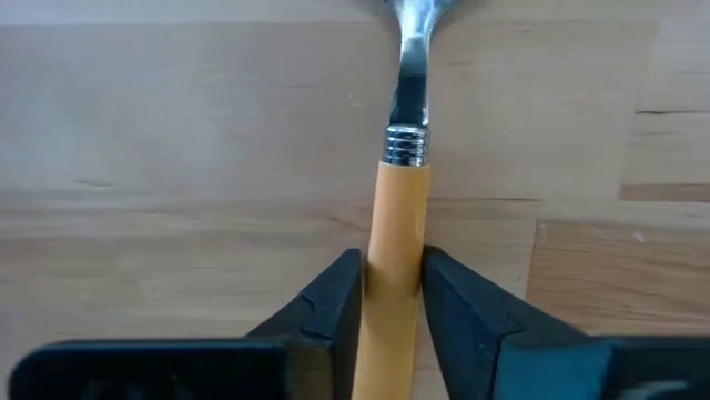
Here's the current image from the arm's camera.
Quick one: fingertip distance to the spoon at (401, 200), in cm?
Around 2.6 centimetres
